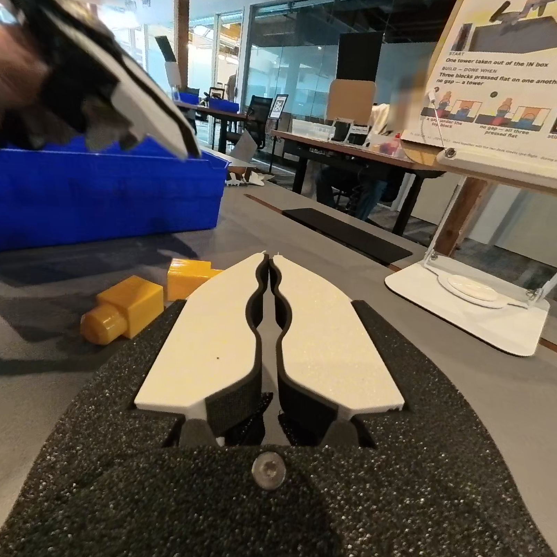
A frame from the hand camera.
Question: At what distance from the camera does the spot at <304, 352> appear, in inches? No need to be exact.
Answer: 3in.

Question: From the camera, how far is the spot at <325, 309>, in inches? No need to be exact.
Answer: 4in.

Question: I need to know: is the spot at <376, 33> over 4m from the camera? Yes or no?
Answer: No.

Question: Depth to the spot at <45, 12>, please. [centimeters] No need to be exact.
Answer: 15cm.

